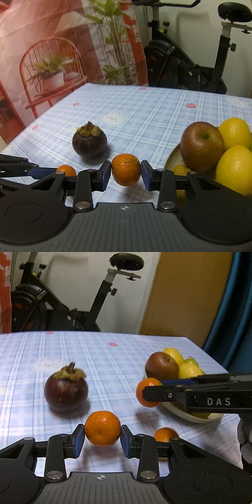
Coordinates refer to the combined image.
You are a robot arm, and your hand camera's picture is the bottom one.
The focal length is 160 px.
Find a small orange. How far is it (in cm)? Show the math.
Position in the image: (102, 431)
Endpoints: (84, 428), (120, 428)
Size in the image = 120 - 84 = 36 px
Real size ≈ 3.3 cm
Distance from the camera = focal length * real size / size in the image = 160 * 3.3 / 36 = 14.7 cm
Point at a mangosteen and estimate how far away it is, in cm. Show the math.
Position in the image: (66, 389)
Endpoints: (47, 403), (85, 378)
Size in the image = sqrt((85 - 47)^2 + (403 - 378)^2) = 45 px
Real size ≈ 5.8 cm
Distance from the camera = focal length * real size / size in the image = 160 * 5.8 / 45 = 20.6 cm
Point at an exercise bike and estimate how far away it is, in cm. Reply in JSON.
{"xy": [56, 318], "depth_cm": 101.9}
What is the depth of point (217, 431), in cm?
23.2
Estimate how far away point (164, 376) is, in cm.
26.0
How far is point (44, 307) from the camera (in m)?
0.970
